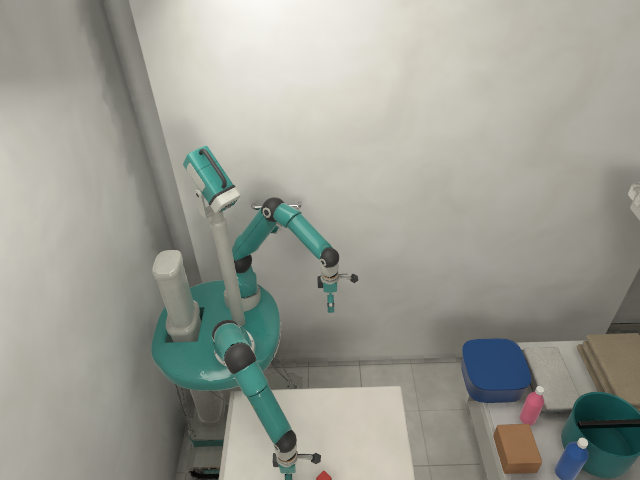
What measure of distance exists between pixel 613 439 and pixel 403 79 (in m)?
1.661

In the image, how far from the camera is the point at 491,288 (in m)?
2.618

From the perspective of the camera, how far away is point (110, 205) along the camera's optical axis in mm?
1860

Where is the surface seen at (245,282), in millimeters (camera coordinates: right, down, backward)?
(-310, 177, -2128)

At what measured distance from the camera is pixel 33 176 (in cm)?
137.2

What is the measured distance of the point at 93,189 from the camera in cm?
172.7

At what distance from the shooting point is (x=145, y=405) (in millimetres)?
2142

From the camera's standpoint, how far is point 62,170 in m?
1.526

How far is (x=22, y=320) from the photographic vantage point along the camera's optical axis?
1.301 m

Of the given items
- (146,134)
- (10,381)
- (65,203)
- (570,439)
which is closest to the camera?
(10,381)

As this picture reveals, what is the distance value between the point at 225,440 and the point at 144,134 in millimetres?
1300

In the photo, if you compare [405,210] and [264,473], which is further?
[405,210]

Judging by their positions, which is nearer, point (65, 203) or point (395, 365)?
point (65, 203)

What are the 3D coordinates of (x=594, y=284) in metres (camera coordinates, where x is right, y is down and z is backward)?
(1.399, 0.227, -2.609)

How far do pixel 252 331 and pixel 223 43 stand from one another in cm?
109.4

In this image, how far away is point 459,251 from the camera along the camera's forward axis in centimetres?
244.8

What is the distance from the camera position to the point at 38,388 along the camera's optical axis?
1.362m

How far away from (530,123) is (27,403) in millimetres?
1933

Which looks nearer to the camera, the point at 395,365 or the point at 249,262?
the point at 249,262

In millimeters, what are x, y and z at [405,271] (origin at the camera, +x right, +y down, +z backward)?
(423, 156, -2530)

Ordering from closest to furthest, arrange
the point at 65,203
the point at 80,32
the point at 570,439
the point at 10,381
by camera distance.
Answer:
1. the point at 10,381
2. the point at 65,203
3. the point at 80,32
4. the point at 570,439

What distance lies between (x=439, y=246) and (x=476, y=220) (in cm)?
21.3

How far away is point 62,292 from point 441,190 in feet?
4.956
